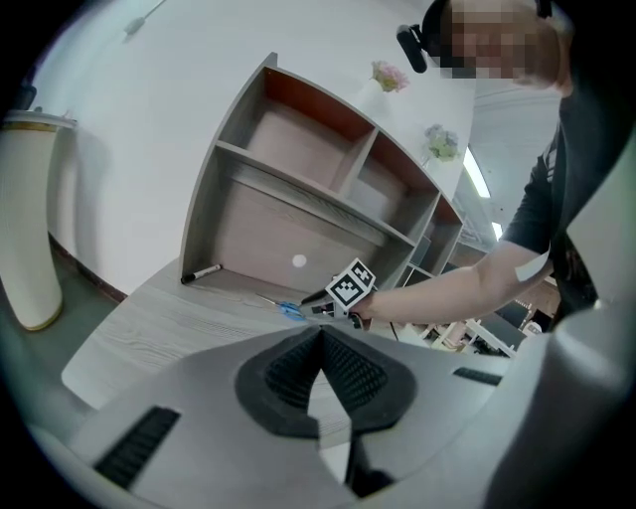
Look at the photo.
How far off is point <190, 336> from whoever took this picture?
Close to 208mm.

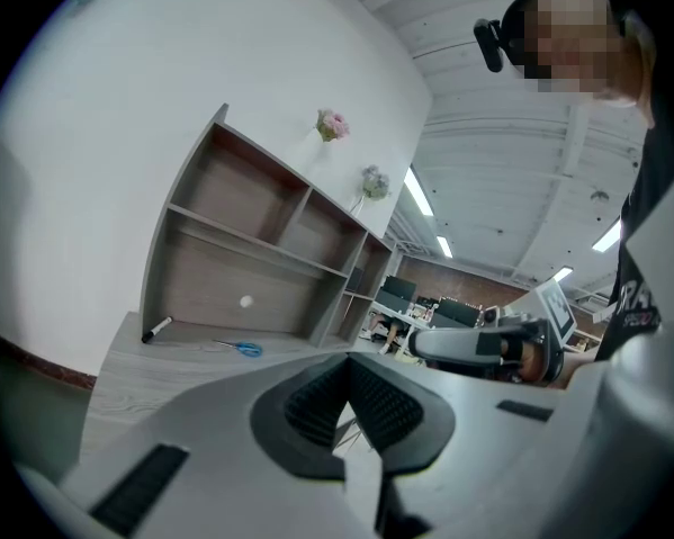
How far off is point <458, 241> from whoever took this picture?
Close to 3210mm.

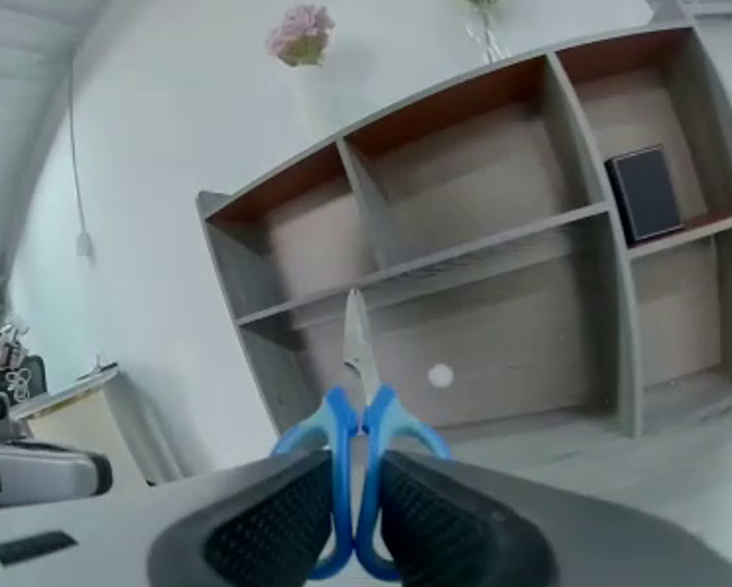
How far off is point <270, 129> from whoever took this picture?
Close to 589mm.

